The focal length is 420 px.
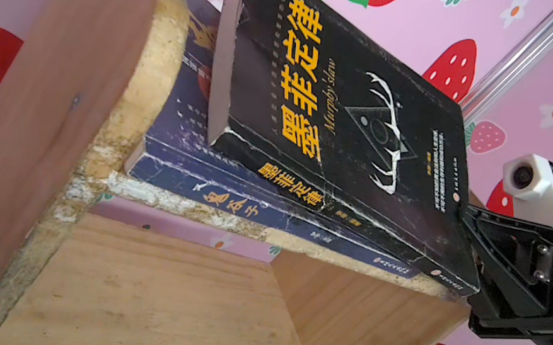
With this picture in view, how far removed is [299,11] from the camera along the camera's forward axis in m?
0.241

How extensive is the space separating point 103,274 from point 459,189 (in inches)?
12.44

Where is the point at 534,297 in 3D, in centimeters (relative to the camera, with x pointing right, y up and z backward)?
(17.4, -7.8, -28.9)

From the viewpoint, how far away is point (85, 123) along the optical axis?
15.8 cm

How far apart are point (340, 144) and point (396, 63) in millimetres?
108

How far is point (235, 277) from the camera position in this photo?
537 millimetres

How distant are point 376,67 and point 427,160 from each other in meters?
0.070

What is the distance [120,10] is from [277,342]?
0.424m

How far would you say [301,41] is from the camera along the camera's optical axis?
0.761 ft

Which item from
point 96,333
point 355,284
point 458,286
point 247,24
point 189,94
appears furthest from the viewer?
point 355,284

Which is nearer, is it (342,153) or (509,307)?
(342,153)

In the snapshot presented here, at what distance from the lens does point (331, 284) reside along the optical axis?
52.8cm

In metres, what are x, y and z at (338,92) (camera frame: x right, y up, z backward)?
(0.036, 0.043, -0.241)

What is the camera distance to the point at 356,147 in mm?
237

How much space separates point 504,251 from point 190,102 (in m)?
0.262

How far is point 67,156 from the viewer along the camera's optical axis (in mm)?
161

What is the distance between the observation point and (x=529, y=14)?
763mm

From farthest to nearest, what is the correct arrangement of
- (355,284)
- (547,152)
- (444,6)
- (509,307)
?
(547,152) > (444,6) > (355,284) > (509,307)

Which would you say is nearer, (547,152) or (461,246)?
(461,246)

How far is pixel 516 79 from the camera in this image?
2.715 feet

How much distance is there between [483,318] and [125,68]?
311mm

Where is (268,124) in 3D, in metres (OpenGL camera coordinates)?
(-0.004, 0.021, -0.193)

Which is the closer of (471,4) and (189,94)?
(189,94)
